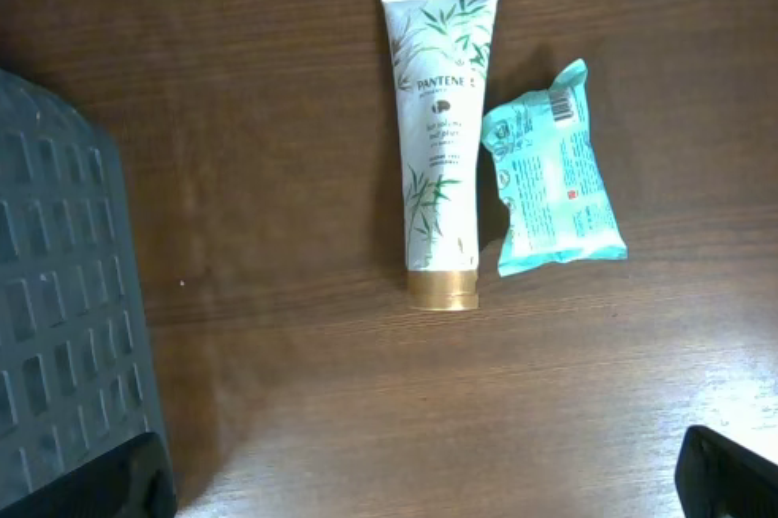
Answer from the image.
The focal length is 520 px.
**teleop check: sideways distance from claw to the grey slatted basket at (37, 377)?
A) left 186 millimeters
B) right 186 millimeters**
A

**teleop check: sideways distance from claw to the teal wipes pack?
A) right 71 millimeters
B) left 71 millimeters**
A

